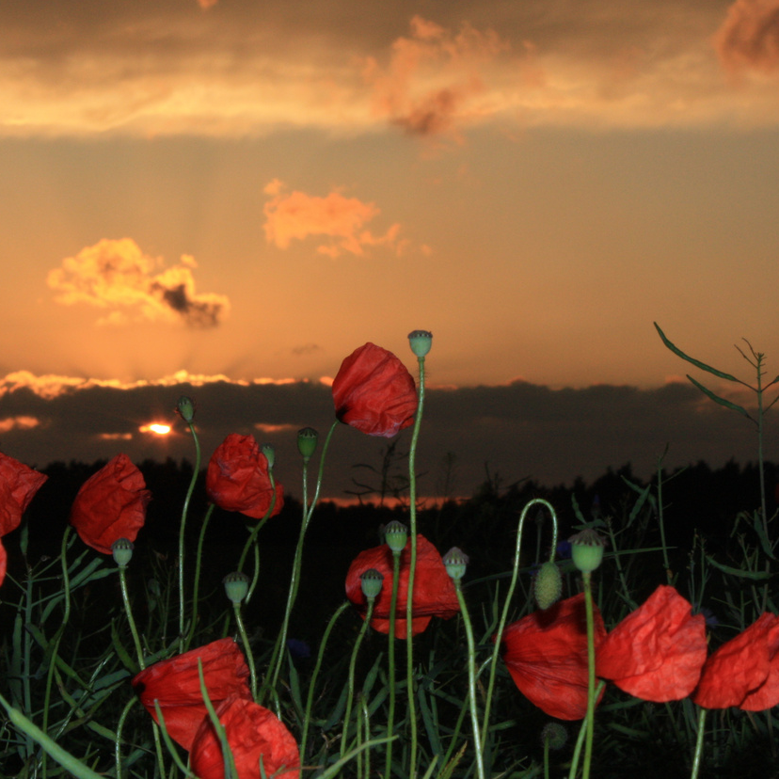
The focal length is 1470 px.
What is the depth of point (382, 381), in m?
0.905
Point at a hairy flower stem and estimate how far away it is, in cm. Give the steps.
Pixel: (183, 523)
Edge pixels: (183, 633), (193, 426)
Apparent size = √((193 - 183)² + (633 - 426)²) = 207 px
Actual size ≈ 12.7 cm
Distance from the camera = focal length × actual size / apparent size = 1470 × 12.7 / 207 = 90.2 cm
